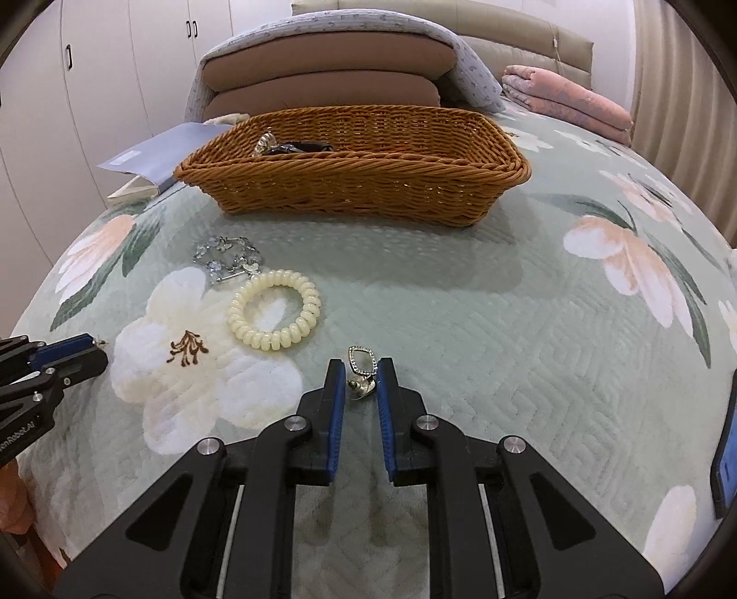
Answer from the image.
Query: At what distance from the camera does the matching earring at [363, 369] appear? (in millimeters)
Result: That's 132 millimeters.
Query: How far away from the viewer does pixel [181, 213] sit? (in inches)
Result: 10.3 inches, roughly.
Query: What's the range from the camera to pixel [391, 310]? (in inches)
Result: 6.2 inches.
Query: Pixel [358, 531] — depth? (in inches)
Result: The depth is 3.2 inches.
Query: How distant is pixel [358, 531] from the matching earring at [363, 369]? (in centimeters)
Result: 7.5 centimeters
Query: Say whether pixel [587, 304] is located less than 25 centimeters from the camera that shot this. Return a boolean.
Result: true
